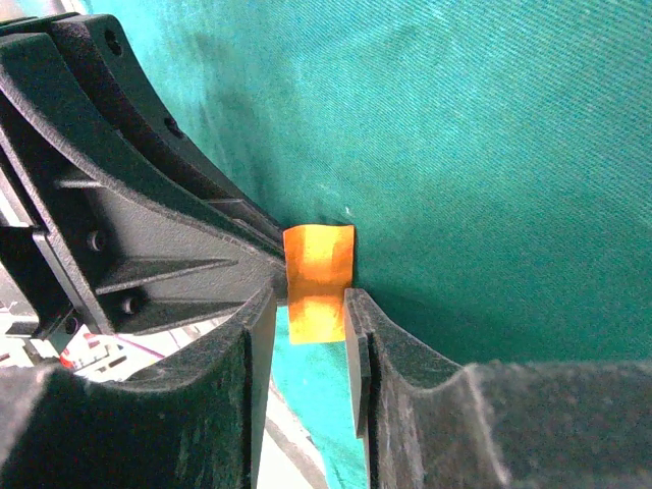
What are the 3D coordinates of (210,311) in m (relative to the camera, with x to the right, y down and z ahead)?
(-0.045, 0.025, 0.152)

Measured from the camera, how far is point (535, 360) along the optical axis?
0.326 ft

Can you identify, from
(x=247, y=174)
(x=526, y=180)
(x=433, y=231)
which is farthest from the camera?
(x=247, y=174)

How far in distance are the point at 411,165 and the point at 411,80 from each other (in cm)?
2.1

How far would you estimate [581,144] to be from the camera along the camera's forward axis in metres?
0.073

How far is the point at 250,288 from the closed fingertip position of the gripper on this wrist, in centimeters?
2.2

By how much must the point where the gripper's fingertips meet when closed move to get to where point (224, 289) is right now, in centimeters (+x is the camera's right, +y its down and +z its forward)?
(-3.2, -0.2, 0.1)

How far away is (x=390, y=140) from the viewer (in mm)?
110

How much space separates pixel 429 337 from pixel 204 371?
0.077m

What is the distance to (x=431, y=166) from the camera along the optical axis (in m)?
0.102

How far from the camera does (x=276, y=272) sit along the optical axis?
0.473 ft

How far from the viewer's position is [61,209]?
117 millimetres

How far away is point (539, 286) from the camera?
9.1 centimetres

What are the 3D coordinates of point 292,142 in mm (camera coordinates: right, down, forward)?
(-13, -37, 144)

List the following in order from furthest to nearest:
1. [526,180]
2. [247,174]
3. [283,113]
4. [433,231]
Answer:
[247,174] → [283,113] → [433,231] → [526,180]

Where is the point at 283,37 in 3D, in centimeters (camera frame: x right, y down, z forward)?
(-1.4, -6.6, 12.6)

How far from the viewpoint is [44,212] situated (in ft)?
0.371

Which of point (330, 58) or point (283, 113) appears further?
point (283, 113)

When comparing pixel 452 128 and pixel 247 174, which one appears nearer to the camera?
pixel 452 128

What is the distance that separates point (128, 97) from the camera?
0.130m

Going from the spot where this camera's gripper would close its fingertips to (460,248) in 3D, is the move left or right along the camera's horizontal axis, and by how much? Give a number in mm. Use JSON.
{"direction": "right", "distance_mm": 41}

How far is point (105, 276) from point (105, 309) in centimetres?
1.2

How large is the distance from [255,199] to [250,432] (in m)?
0.112

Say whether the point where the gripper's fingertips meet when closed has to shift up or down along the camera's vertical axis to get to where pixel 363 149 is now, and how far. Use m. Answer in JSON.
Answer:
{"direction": "up", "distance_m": 0.047}

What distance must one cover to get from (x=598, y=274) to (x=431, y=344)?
2.31 inches

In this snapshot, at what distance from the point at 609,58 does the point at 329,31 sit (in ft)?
0.229

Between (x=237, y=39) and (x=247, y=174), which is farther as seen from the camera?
(x=247, y=174)
